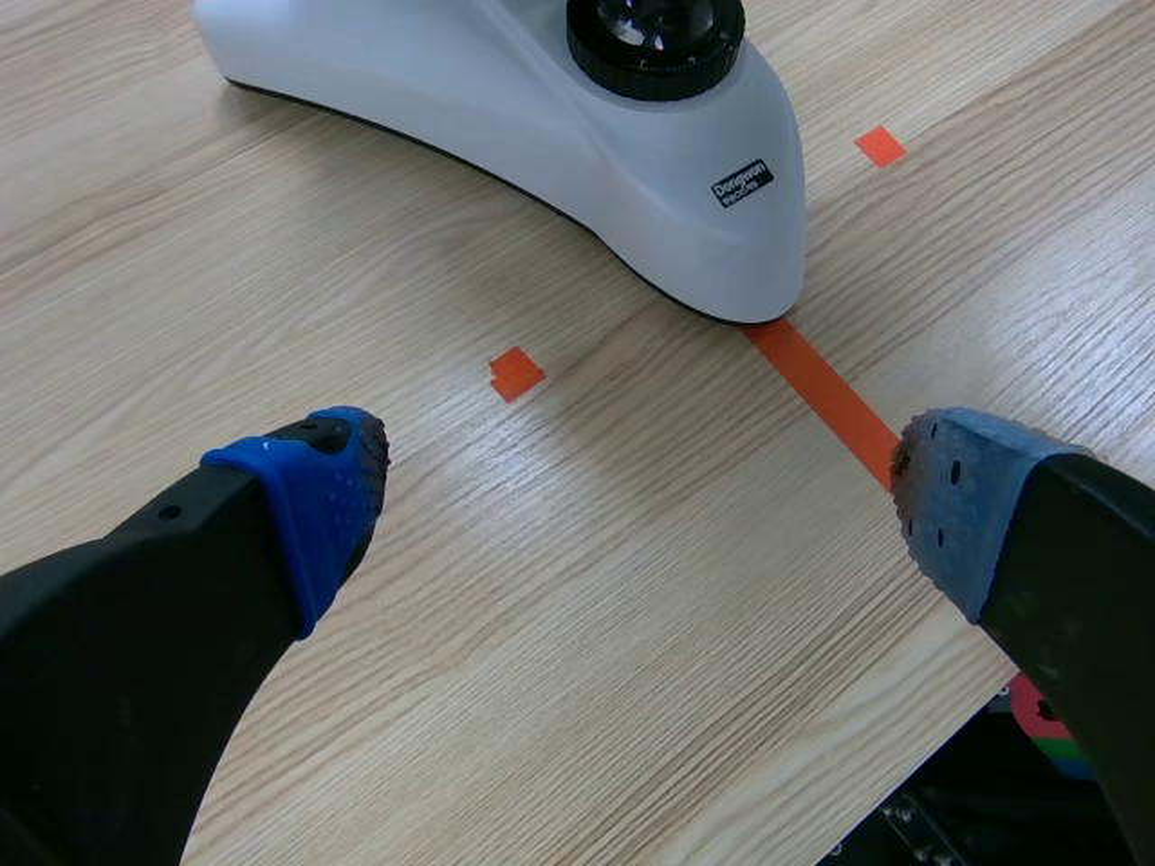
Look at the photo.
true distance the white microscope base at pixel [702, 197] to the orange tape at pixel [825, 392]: 3.8 in
